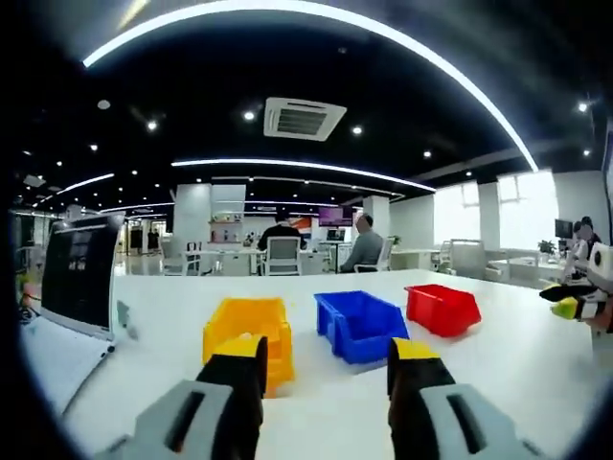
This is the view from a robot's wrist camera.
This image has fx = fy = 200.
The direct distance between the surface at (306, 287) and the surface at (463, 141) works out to 3.78m.
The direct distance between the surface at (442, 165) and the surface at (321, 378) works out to 4.87m.
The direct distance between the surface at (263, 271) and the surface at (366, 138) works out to 2.73m.
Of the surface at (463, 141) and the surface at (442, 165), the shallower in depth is the surface at (463, 141).
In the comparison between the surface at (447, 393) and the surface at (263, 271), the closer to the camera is the surface at (447, 393).
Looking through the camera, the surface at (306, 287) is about 0.80m away.
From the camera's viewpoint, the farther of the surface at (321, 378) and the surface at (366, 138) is the surface at (366, 138).
